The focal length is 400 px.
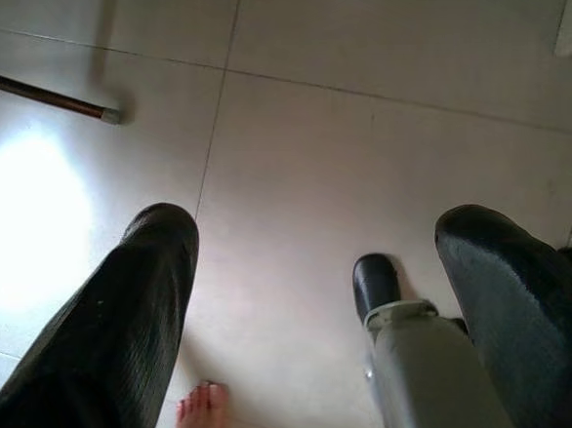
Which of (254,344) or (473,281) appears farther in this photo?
(254,344)

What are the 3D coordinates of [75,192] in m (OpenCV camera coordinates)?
(-0.365, -0.037, 0.696)

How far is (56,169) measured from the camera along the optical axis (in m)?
0.698

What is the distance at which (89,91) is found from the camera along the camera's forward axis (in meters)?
0.678

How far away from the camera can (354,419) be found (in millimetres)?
644

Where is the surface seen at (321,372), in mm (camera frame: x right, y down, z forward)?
(58, 257, 645)

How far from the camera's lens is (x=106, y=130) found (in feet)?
2.218

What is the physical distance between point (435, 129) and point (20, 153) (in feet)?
2.318

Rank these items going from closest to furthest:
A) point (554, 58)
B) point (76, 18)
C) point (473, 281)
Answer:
point (473, 281) → point (554, 58) → point (76, 18)

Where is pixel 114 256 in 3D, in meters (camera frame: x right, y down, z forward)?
(-0.032, 0.008, 0.074)

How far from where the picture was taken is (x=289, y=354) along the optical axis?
0.650 meters

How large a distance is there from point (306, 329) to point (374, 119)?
34.8cm

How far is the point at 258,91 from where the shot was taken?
63.1 centimetres

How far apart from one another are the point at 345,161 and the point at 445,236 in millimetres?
530

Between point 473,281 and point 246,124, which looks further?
point 246,124

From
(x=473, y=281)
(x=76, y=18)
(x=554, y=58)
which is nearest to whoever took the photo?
(x=473, y=281)

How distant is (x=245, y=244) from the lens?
0.644 metres

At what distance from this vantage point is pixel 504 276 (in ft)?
0.237

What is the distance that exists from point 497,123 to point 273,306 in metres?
0.444

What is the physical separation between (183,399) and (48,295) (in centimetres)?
30.4

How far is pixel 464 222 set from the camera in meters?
0.090

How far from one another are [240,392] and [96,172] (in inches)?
17.58

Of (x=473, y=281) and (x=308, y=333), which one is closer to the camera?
(x=473, y=281)
